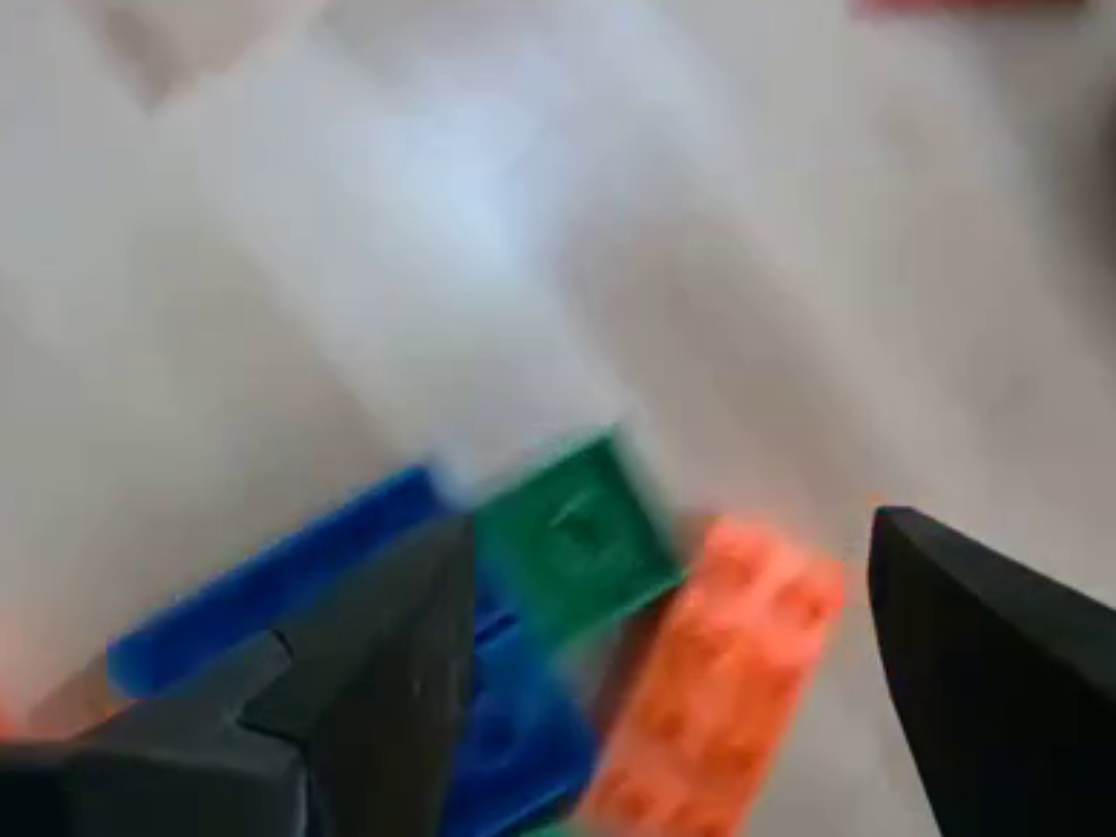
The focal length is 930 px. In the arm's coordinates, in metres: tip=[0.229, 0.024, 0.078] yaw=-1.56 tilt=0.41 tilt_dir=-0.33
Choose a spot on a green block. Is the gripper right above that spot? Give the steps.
Green block: at (573, 533)
Going straight down, the gripper lands at: (581, 504)
Offset right in the picture ≈ -0.001 m
Offset up in the picture ≈ -0.006 m
Picture right, in the arm's axes = (cos(yaw), sin(yaw)) = (cos(-1.56), sin(-1.56)) = (0.011, -1.000)
Picture up, in the arm's axes = (-sin(yaw), cos(yaw)) = (1.000, 0.011)
Move = offset right × picture right + offset up × picture up = -0.001 × (0.011, -1.000) + (-0.006) × (1.000, 0.011) = (-0.006, 0.001) m
Goal = tip + move = (0.229, 0.024) + (-0.006, 0.001) = (0.223, 0.025) m
Distance to move = √((-0.006)² + 0.001²) = 0.006 m
Lined up (within 0.02 m)? 0.006 < 0.02, so yes
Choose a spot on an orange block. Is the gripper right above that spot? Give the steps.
Orange block: at (717, 683)
Going straight down, the gripper lands at: (581, 504)
Offset right in the picture ≈ 0.027 m
Offset up in the picture ≈ -0.034 m
Picture right, in the arm's axes = (cos(yaw), sin(yaw)) = (cos(-1.56), sin(-1.56)) = (0.011, -1.000)
Picture up, in the arm's axes = (-sin(yaw), cos(yaw)) = (1.000, 0.011)
Move = offset right × picture right + offset up × picture up = 0.027 × (0.011, -1.000) + (-0.034) × (1.000, 0.011) = (-0.034, -0.027) m
Goal = tip + move = (0.229, 0.024) + (-0.034, -0.027) = (0.195, -0.003) m
Distance to move = √((-0.034)² + (-0.027)²) = 0.043 m
Lined up (within 0.02 m)? 0.043 ≥ 0.02, so no
